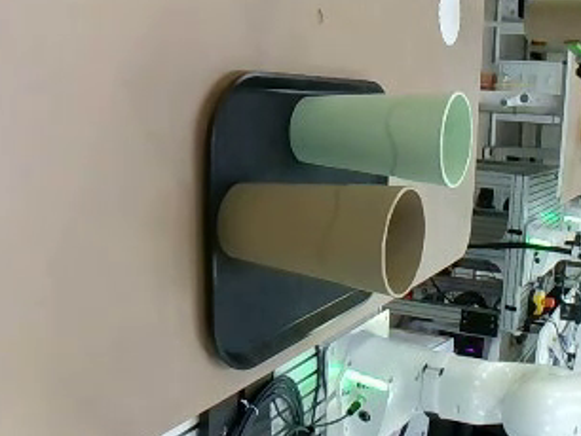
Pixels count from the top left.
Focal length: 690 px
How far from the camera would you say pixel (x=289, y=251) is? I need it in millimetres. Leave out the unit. 531
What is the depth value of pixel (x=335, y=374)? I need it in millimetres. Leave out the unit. 1087
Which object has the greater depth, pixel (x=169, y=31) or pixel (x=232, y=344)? pixel (x=232, y=344)
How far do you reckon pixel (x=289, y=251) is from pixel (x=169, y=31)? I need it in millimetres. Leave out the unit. 192
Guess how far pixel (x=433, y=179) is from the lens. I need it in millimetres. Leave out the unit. 591
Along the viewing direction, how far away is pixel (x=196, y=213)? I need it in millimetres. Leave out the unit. 559
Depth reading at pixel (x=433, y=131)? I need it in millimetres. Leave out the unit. 564
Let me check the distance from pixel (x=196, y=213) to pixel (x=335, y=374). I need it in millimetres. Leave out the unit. 605
